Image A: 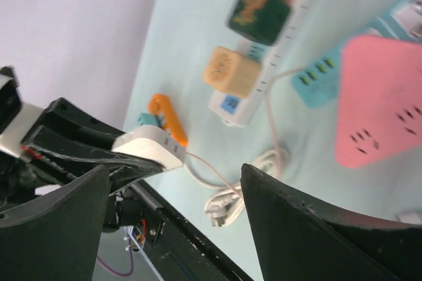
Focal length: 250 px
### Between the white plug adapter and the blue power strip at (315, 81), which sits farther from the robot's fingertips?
the blue power strip

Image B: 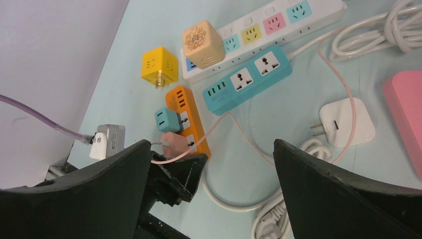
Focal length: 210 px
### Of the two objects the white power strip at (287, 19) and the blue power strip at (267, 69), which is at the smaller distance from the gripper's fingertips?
the blue power strip

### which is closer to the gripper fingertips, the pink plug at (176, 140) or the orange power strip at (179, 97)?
the pink plug

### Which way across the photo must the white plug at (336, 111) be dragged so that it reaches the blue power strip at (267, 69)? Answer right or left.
left

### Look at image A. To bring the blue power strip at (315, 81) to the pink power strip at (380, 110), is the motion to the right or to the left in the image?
right

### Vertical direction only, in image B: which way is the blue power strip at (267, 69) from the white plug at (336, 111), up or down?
up

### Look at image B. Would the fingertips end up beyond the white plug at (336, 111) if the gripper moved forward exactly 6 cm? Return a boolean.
false

